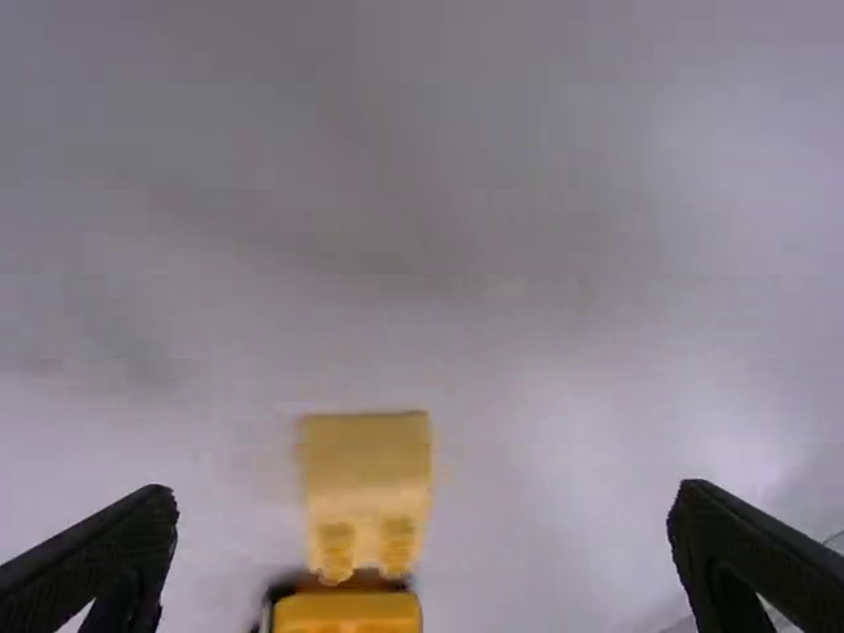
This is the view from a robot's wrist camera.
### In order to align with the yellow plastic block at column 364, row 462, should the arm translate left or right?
left

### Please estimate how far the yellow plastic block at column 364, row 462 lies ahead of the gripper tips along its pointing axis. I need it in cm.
~3.5 cm

